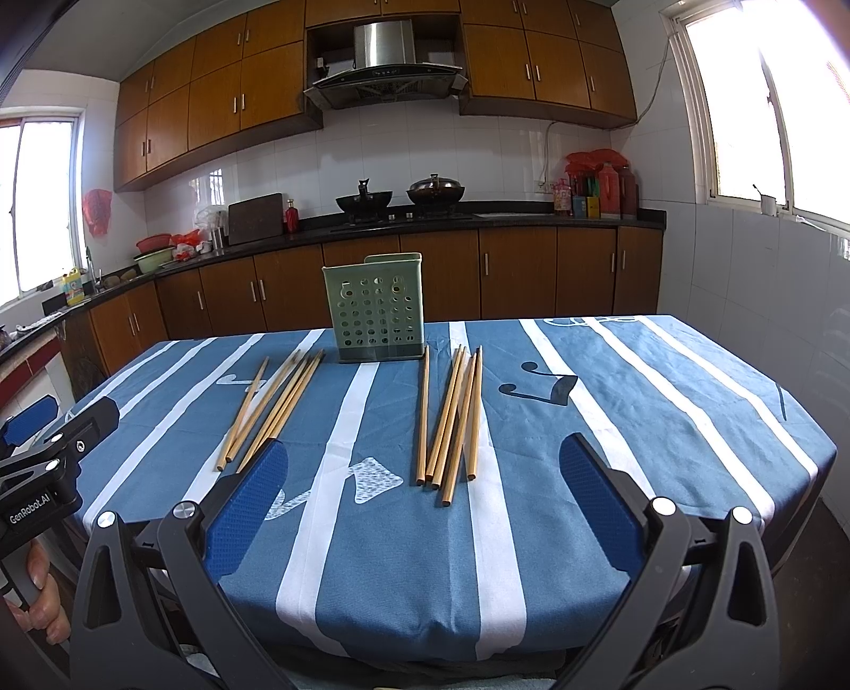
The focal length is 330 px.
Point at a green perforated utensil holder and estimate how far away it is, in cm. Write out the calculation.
Pixel: (376, 295)
Edge pixels: (330, 311), (421, 305)
Apparent size = sqrt((421 - 330)^2 + (311 - 305)^2) = 91 px
Physical size: about 12.8 cm
Depth = focal length * physical size / apparent size = 330 * 12.8 / 91 = 46.4 cm
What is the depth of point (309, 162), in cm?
181.0
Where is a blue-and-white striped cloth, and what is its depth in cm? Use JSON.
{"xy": [355, 564], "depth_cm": 18.4}
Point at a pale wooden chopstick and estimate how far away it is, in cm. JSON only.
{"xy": [255, 384], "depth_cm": 41.8}
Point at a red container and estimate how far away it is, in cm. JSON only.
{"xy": [160, 240], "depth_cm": 167.1}
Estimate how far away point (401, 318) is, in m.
0.45
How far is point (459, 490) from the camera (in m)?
0.25
